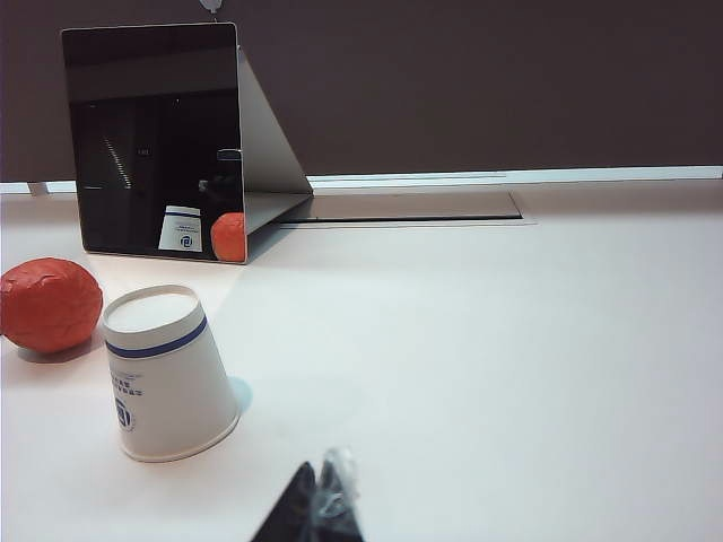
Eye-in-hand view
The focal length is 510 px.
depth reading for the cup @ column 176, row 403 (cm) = 29.6
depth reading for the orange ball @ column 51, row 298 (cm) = 37.7
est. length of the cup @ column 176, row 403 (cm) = 10.4
